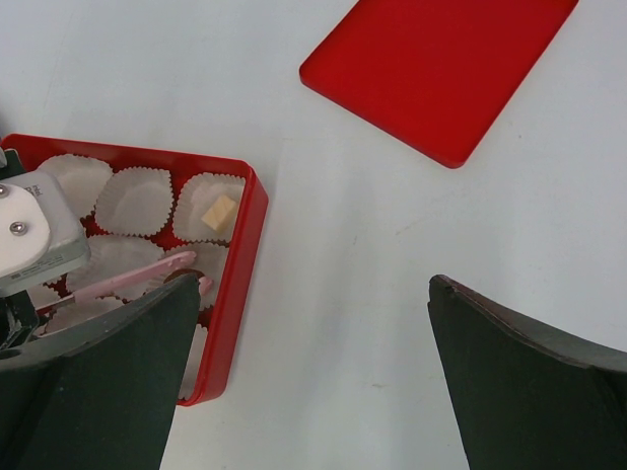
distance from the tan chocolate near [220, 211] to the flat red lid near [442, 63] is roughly twenty-seven centimetres
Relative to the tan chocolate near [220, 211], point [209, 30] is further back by nine centimetres.
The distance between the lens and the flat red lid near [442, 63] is forty-one centimetres.
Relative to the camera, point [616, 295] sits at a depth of thirty-three centimetres.
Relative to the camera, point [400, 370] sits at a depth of thirty-three centimetres.
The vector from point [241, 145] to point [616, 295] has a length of thirty-seven centimetres.
